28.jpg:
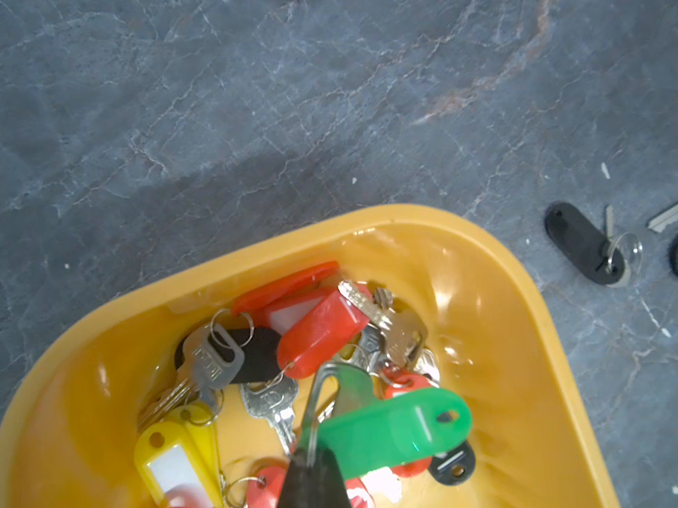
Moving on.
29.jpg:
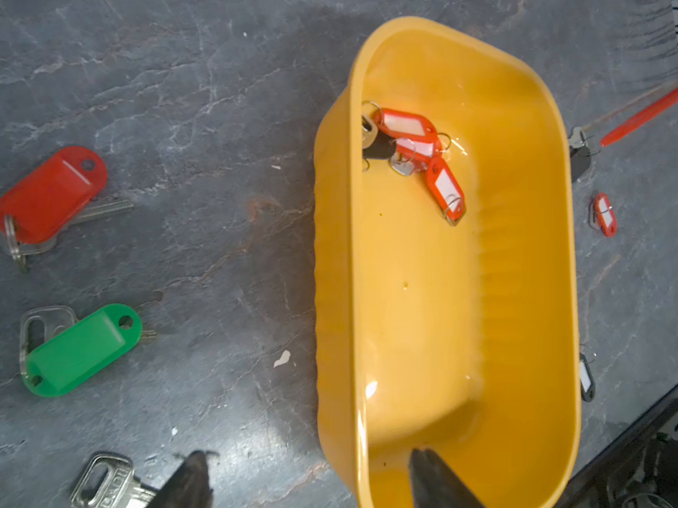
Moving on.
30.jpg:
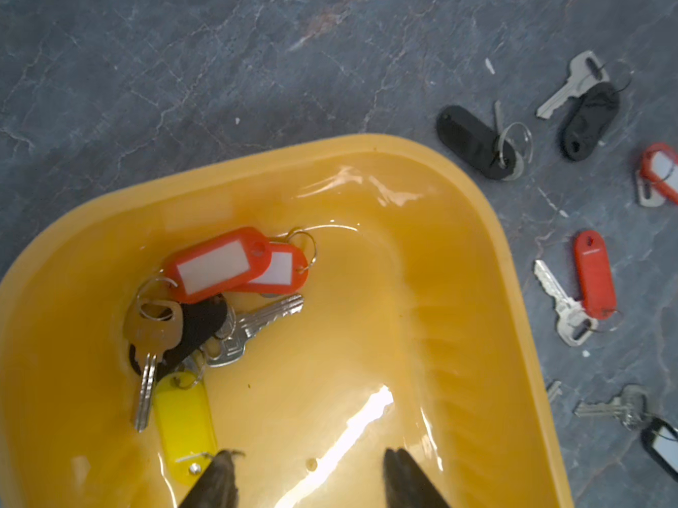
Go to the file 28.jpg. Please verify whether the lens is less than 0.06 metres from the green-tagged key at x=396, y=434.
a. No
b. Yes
a.
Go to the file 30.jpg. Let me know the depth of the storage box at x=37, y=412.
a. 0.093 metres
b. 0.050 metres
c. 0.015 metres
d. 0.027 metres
a.
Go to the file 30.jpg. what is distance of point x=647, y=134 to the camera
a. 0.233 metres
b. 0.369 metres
a.
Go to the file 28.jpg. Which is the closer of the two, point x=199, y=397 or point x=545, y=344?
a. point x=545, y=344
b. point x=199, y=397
a.
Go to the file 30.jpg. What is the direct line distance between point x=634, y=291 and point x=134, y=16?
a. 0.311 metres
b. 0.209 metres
a.
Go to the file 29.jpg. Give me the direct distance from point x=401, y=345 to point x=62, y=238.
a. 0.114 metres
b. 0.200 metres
b.
